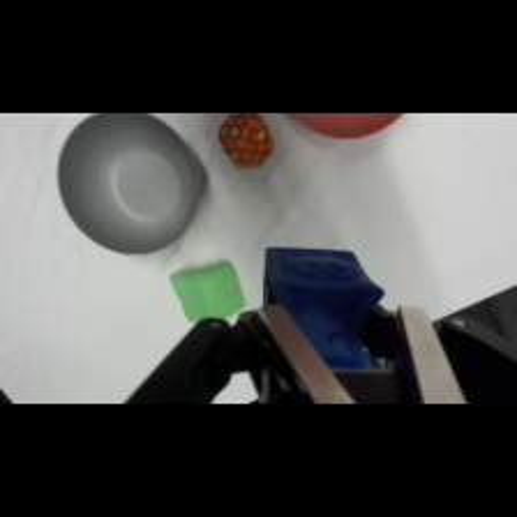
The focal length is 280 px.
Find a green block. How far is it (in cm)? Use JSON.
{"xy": [213, 291], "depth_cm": 39.7}
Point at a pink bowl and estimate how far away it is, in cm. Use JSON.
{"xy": [328, 125], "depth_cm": 36.4}
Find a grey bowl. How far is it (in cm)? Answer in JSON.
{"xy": [128, 181], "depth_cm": 39.8}
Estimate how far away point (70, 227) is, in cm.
41.7
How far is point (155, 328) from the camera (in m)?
0.457
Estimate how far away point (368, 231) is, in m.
0.416
